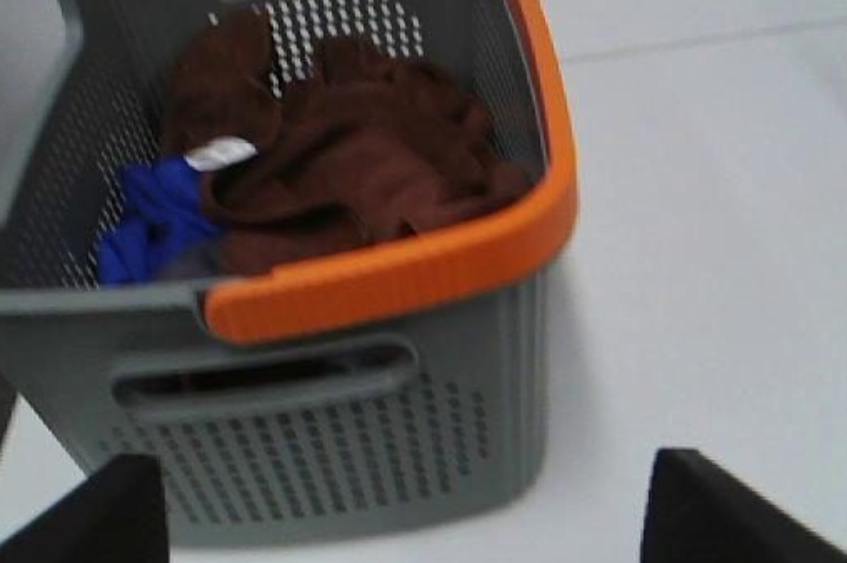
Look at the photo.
If the small white tag at column 219, row 152 is the target, which direction of camera turn would worsen the aim, left or right? Return JSON. Answer: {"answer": "right"}
Suppose the planner mirrors the frame horizontally. Which side, left or right, holds the blue cloth at column 155, row 225? Return JSON. Answer: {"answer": "right"}
